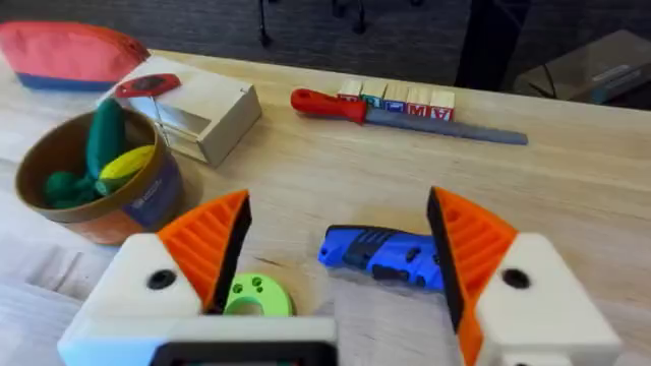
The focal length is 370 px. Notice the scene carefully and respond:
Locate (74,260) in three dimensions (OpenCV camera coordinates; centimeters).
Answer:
(-28.6, 9.3, 41.7)

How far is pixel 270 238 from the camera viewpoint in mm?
412

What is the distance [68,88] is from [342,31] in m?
1.824

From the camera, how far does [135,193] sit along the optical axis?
360 mm

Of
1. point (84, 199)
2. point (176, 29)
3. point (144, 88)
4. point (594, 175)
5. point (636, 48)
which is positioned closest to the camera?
point (84, 199)

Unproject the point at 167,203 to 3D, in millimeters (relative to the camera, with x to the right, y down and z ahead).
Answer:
(-178, 29, 408)

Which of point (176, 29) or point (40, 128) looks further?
point (176, 29)

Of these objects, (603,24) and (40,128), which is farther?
(603,24)

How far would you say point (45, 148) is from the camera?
15.59 inches

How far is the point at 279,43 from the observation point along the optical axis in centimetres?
217.7

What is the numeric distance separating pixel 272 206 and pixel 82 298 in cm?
21.7

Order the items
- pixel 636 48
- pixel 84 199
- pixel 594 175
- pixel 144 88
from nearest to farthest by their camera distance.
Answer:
pixel 84 199 → pixel 594 175 → pixel 144 88 → pixel 636 48

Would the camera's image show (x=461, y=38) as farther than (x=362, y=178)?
Yes

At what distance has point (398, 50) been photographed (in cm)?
205.0

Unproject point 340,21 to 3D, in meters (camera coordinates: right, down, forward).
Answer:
(0.063, -0.946, 2.258)

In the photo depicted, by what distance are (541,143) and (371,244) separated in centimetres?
26.5

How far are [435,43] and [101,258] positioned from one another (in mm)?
2028

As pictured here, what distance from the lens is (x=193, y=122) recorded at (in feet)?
1.555

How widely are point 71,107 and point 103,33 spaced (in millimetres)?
132

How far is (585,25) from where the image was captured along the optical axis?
2.000 meters

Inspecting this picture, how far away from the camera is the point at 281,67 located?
0.595 meters

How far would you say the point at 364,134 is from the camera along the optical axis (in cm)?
49.2

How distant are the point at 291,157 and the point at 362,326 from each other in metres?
0.227
